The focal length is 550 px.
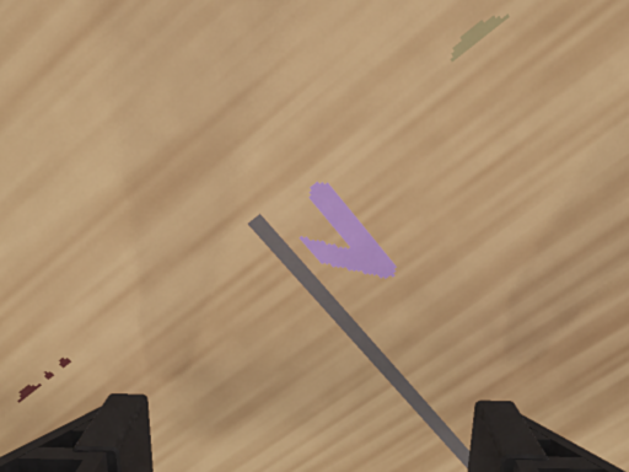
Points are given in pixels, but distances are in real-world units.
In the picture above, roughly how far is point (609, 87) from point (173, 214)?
0.09 metres

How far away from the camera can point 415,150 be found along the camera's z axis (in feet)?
0.36

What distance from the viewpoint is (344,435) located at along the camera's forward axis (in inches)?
5.30

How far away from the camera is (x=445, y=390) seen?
13.1cm

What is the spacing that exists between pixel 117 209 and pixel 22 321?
0.116ft

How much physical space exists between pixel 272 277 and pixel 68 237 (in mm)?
44

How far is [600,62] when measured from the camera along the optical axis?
0.10 m

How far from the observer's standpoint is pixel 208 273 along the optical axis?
0.389ft

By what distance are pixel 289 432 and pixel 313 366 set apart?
2.0 centimetres

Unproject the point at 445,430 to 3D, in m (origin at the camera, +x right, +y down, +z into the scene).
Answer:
(0.032, 0.048, 0.135)

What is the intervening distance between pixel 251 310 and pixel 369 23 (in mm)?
64

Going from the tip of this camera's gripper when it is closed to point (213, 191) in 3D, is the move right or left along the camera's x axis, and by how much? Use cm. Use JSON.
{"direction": "left", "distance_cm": 2.0}

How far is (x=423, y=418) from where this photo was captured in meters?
0.13

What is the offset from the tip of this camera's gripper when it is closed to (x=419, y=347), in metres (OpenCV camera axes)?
(0.025, -0.019, 0.004)

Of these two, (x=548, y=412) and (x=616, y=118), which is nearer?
(x=616, y=118)

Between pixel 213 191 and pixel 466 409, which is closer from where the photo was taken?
pixel 213 191

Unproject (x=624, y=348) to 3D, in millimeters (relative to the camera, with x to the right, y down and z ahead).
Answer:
(72, 26, 128)

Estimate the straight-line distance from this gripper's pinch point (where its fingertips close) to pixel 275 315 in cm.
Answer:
2.8

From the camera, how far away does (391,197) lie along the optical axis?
11.3 cm

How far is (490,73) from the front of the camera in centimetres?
10.5

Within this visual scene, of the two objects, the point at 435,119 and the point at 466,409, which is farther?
the point at 466,409

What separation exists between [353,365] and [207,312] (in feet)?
0.12

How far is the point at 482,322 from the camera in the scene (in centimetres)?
12.4

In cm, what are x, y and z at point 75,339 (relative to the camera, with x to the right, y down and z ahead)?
(-5.4, 2.3, 12.3)
